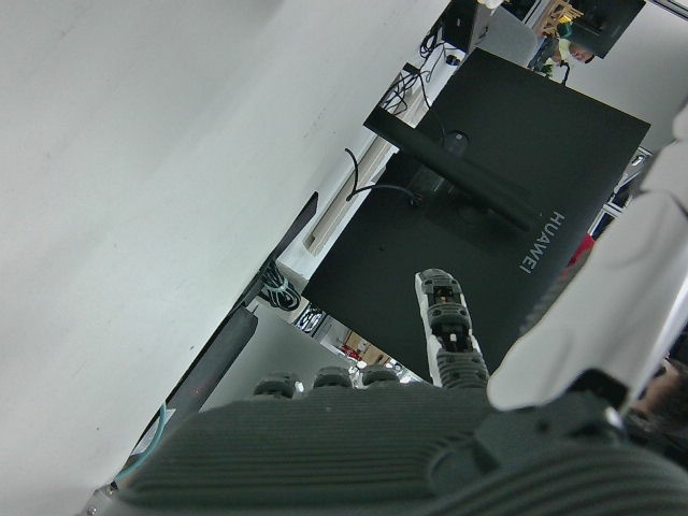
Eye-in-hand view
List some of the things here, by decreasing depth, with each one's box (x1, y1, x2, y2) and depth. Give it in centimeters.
- black desk divider panel: [304, 49, 649, 378], 78.7 cm
- black cable bundle: [260, 260, 301, 312], 74.5 cm

